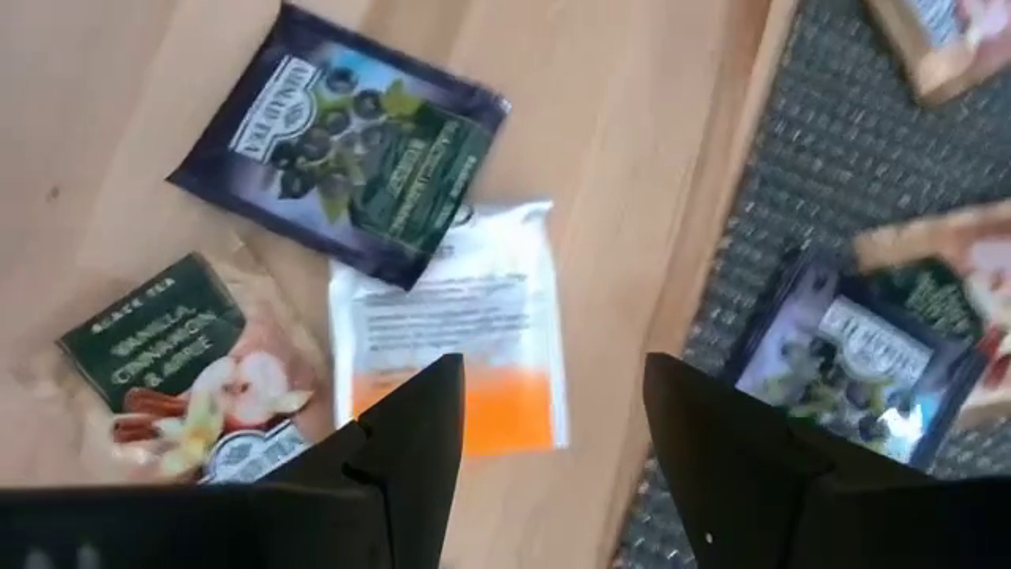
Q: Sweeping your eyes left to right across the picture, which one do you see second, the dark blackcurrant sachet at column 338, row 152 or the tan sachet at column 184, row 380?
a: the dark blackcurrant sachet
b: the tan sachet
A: a
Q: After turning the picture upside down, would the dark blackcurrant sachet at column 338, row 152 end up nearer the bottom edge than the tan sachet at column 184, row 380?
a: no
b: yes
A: b
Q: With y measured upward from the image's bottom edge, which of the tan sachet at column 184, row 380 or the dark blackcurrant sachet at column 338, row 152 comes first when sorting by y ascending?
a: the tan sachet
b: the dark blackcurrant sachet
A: a
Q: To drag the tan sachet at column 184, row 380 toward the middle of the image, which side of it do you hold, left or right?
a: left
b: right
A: b
